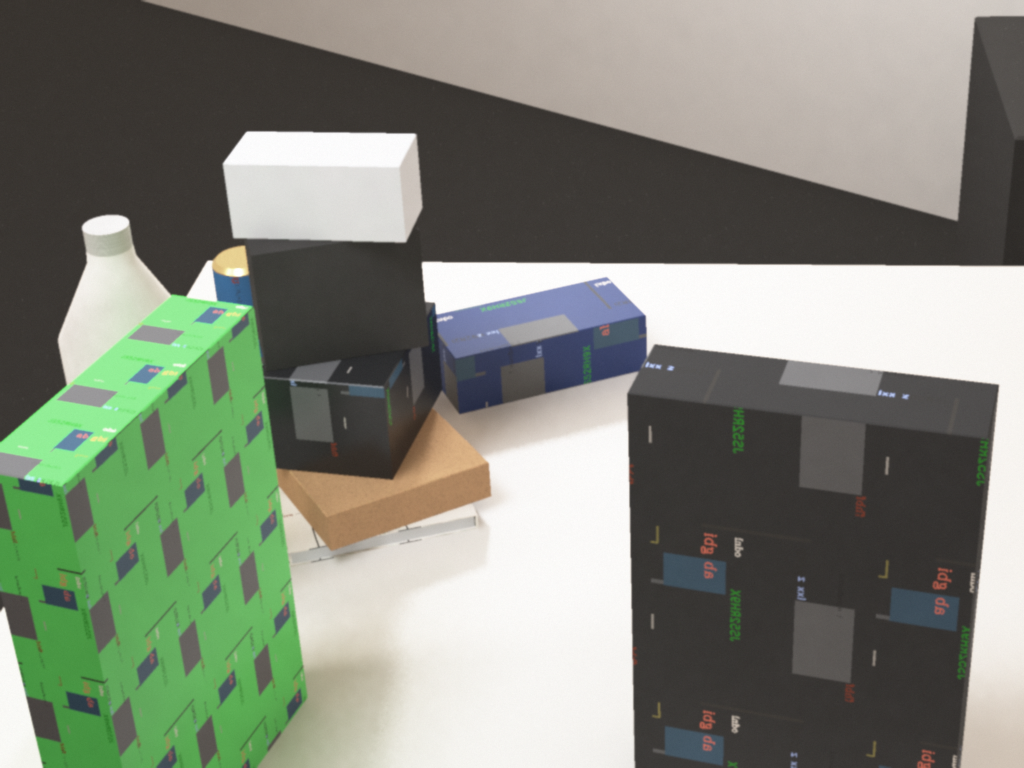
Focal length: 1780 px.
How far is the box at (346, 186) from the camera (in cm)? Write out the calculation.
Physical size ≈ 14.3 cm
Edge pixels: (226, 185), (420, 188)
Size in pixels = √((420 - 226)² + (188 - 185)²) = 194 px
Depth = focal length × physical size / size in pixels = 1780 × 14.3 / 194 = 131.2 cm
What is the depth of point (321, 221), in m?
1.305
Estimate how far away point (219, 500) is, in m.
1.057
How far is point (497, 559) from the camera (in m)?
1.344
